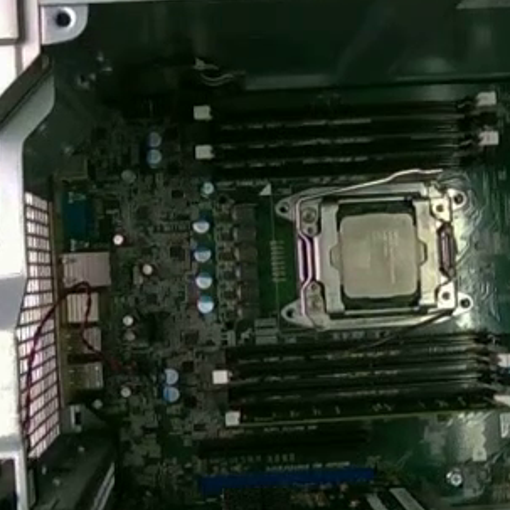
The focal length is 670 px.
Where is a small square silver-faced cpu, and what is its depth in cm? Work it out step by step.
Position in the image: (377, 249)
Edges: (296, 258), (454, 248)
Size in the image = √((454 - 296)² + (258 - 248)²) = 158 px
True size ≈ 8.4 cm
Distance = focal length × true size / size in the image = 670 × 8.4 / 158 = 35.6 cm
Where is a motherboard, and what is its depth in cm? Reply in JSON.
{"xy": [350, 300], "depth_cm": 35.0}
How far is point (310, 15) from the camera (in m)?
0.23
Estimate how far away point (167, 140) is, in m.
0.35
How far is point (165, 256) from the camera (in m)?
0.35
